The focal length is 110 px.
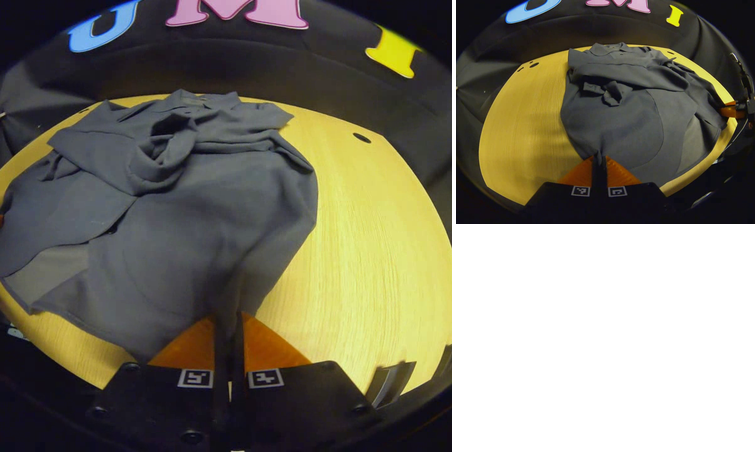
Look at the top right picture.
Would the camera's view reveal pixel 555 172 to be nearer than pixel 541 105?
Yes

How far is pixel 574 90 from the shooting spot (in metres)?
0.213

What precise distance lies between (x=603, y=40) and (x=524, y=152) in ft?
2.129

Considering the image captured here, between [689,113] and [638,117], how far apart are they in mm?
129

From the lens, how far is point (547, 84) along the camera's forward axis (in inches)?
9.95

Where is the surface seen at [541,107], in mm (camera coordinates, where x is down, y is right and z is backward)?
(-13, -141, -200)

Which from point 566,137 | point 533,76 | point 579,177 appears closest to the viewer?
point 579,177

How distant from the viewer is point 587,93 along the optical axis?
0.212 meters

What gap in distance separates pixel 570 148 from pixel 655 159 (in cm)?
13.0

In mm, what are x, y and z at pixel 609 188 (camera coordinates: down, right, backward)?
(68, 4, -62)

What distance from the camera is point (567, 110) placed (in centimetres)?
18.6

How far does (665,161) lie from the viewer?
0.406ft

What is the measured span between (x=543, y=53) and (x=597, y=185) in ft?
2.156

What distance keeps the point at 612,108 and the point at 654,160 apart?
0.399 ft

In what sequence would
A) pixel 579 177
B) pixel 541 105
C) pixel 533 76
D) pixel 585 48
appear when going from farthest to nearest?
pixel 585 48 > pixel 533 76 > pixel 541 105 > pixel 579 177

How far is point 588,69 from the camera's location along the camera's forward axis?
197 millimetres

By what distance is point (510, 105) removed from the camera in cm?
20.9

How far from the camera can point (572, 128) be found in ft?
0.527

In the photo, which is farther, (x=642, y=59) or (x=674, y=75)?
(x=642, y=59)

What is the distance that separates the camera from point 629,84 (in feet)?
0.698

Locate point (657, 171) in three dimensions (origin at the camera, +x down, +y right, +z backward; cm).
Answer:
(9.6, 7.7, -11.5)

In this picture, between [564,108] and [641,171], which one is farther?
[564,108]

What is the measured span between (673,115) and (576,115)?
18.6 centimetres
